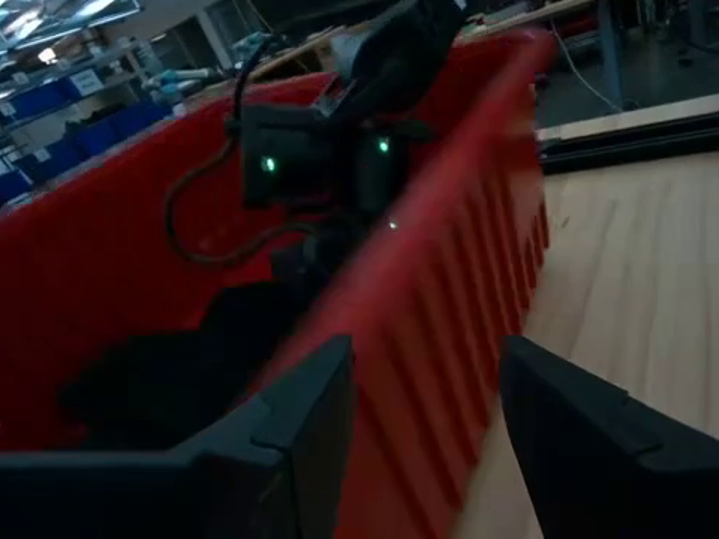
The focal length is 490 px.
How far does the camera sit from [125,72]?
5350mm

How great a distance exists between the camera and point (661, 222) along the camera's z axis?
485 millimetres

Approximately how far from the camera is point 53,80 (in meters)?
5.021

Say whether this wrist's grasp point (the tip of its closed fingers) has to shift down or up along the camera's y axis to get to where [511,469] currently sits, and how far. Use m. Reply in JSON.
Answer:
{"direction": "down", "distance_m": 0.121}

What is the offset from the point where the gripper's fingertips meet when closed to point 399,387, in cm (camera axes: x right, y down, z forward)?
(-0.1, 2.9, 9.4)

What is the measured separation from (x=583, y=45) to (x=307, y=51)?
186.5cm

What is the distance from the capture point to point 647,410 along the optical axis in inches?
2.67

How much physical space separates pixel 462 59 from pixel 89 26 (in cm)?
629.3

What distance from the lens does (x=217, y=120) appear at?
2.019ft

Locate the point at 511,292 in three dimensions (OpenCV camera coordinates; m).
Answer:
(0.112, 0.017, 0.349)

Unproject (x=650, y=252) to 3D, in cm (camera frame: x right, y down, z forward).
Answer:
(28.5, -1.7, 45.3)

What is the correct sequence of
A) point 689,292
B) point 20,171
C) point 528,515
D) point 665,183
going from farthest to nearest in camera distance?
1. point 20,171
2. point 665,183
3. point 689,292
4. point 528,515

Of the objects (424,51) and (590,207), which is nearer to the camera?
(424,51)

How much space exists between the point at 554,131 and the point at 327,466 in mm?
825

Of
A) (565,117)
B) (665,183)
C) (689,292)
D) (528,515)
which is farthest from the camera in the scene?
(565,117)

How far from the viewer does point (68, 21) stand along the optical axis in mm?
5414

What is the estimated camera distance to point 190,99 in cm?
371.6

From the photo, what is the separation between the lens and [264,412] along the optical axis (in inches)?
2.79

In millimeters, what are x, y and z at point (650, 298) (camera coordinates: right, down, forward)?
(255, 26, 405)

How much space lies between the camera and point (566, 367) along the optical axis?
3.35 inches

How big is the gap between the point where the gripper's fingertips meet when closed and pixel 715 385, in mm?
314

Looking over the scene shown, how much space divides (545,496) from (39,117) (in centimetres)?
602.1

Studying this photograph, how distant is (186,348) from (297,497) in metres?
0.420

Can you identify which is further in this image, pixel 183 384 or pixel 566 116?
pixel 566 116

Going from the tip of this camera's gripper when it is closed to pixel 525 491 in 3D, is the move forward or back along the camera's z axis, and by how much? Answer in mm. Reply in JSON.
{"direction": "forward", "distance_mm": 206}

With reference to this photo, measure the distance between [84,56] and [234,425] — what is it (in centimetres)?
642.8
